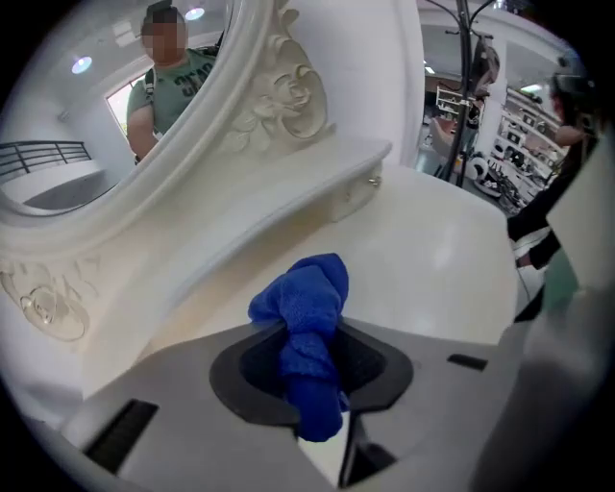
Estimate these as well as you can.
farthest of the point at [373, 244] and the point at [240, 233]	the point at [373, 244]
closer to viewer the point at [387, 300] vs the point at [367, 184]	the point at [387, 300]
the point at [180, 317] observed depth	0.173 metres
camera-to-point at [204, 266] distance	0.108 metres
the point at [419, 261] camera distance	0.163 metres
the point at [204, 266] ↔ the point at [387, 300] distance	0.188 metres
